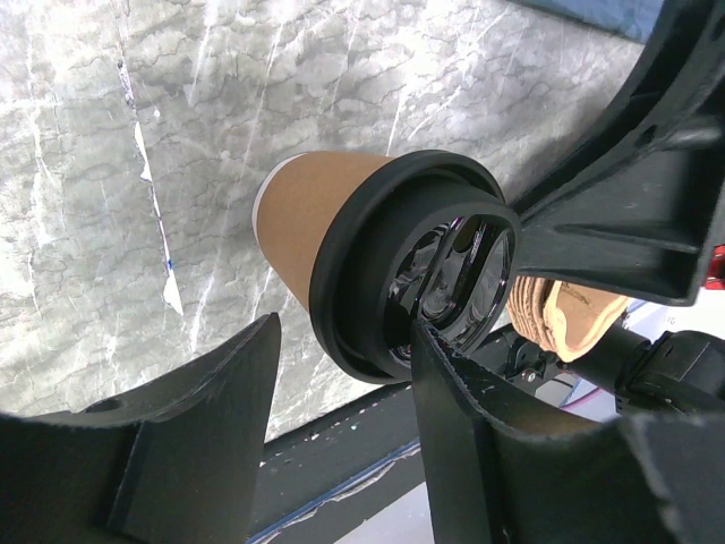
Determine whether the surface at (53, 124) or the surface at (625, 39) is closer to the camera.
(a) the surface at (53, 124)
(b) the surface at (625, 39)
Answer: (a) the surface at (53, 124)
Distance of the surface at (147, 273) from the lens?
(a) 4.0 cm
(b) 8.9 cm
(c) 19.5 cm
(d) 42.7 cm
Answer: (c) 19.5 cm
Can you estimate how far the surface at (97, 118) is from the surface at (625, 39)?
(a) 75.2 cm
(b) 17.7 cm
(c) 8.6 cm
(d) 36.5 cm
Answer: (d) 36.5 cm
